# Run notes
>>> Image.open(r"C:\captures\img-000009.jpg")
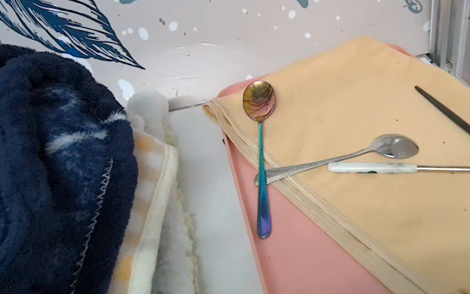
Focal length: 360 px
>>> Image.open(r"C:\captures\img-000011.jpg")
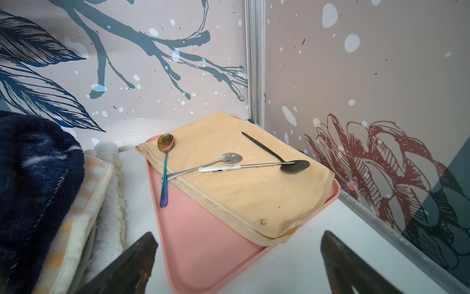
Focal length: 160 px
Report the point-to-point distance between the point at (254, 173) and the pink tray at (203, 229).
Roughly 0.131 metres.
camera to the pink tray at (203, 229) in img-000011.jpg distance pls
Roughly 0.226 metres.
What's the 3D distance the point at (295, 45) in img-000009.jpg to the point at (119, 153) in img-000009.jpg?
Roughly 0.327 metres.
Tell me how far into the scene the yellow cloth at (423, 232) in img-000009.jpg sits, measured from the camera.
Roughly 0.262 metres.
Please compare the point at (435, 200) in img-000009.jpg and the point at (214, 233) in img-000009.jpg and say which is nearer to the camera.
The point at (435, 200) in img-000009.jpg.
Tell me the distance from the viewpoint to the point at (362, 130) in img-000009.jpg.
Roughly 0.369 metres.
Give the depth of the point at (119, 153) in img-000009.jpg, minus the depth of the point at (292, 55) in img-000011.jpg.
-0.097 metres.
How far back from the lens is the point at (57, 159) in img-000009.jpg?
Roughly 0.250 metres.
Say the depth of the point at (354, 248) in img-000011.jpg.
Roughly 0.195 metres.
